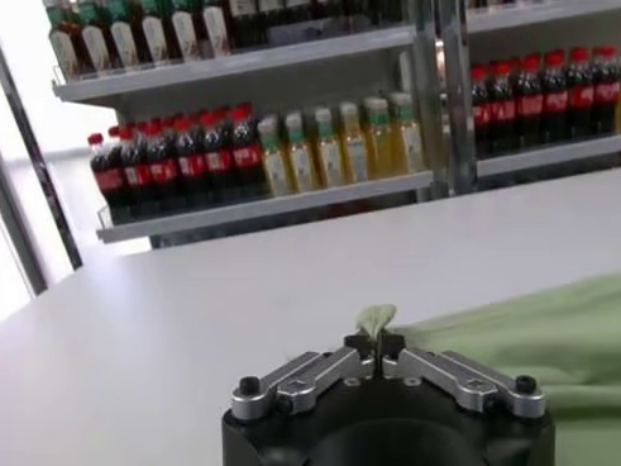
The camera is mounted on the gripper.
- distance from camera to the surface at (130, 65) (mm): 1074
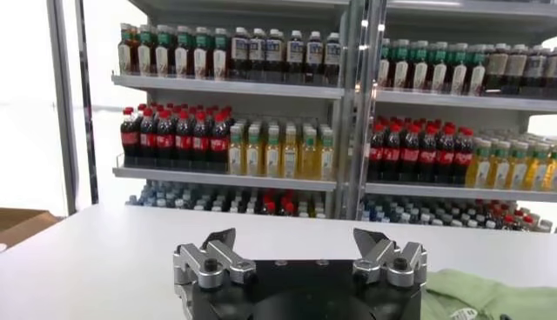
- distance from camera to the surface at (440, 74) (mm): 1094
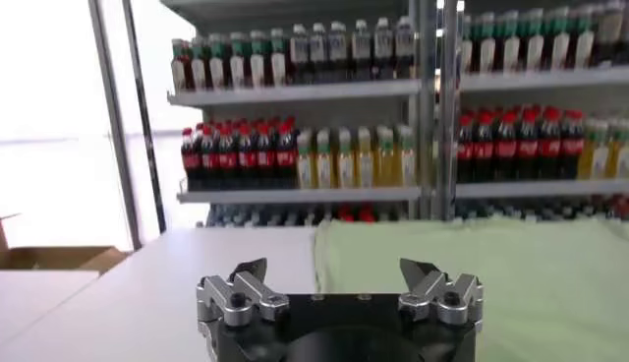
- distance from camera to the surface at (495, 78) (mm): 1045
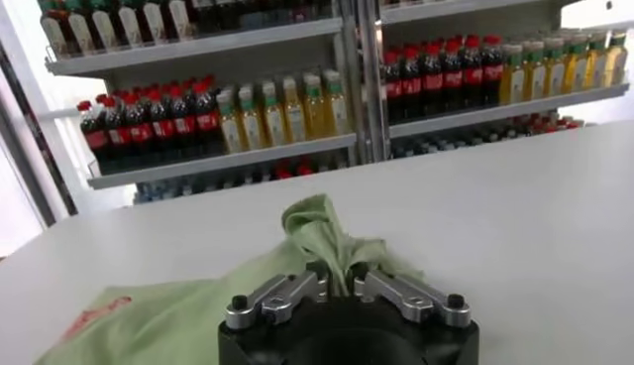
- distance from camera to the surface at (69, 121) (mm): 1595
